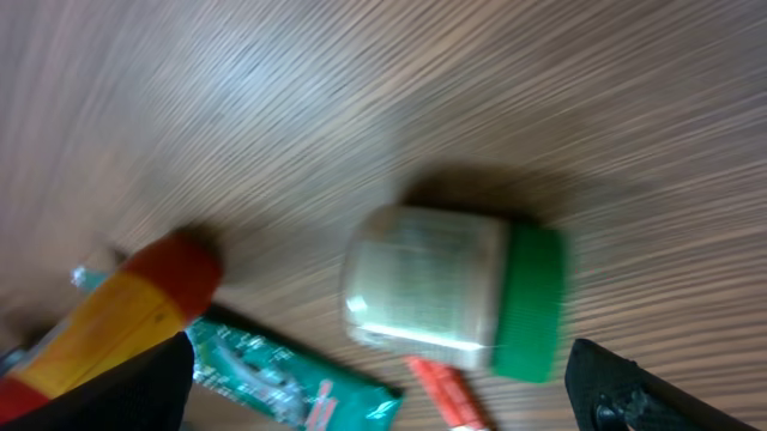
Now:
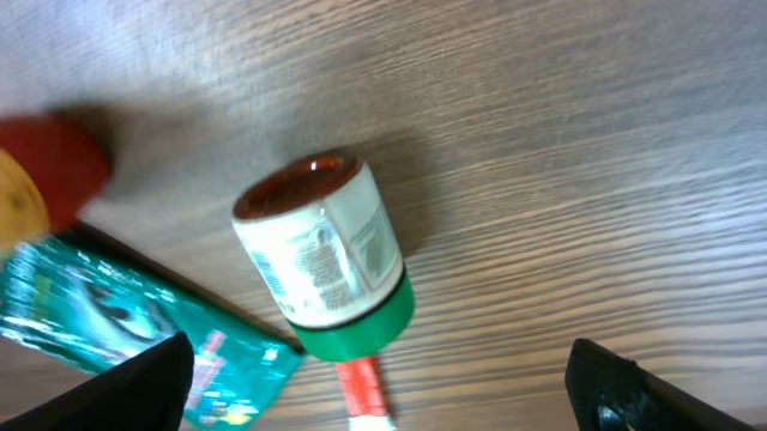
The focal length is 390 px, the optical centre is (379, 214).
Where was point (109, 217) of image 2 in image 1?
[230, 297]
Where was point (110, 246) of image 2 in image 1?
[236, 319]
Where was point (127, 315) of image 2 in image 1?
[258, 370]
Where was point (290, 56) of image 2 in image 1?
[320, 167]
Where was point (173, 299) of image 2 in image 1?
[287, 356]
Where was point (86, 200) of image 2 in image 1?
[208, 294]
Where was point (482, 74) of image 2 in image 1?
[494, 152]
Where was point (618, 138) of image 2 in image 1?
[672, 187]
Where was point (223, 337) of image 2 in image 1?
[331, 383]
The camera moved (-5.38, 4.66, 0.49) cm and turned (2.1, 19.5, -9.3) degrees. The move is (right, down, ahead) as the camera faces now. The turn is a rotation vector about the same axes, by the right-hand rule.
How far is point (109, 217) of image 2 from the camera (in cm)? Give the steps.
Same point in image 1: (230, 297)
Lens distortion: small
Without the rotation = (230, 297) rotated by (-2.1, -19.5, 9.3) degrees = (28, 290)
Shift in x = 28 - 109 = -81 px
Pixels from centre = 28 - 379 = -351 px
Depth = (focal length * move right - pixels from centre * move ahead) / shift = (390 * (-5.38) - (-351) * 0.49) / (-81) = (-2098.2 - (-171.99)) / (-81) = -1926.21 / (-81) = 23.8 cm
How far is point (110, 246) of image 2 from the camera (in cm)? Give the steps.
Same point in image 1: (236, 319)
Lens distortion: small
Without the rotation = (236, 319) rotated by (-2.1, -19.5, 9.3) degrees = (31, 318)
Shift in x = 31 - 110 = -79 px
Pixels from centre = 31 - 379 = -348 px
Depth = (focal length * move right - pixels from centre * move ahead) / shift = (390 * (-5.38) - (-348) * 0.49) / (-79) = (-2098.2 - (-170.52)) / (-79) = -1927.68 / (-79) = 24.4 cm
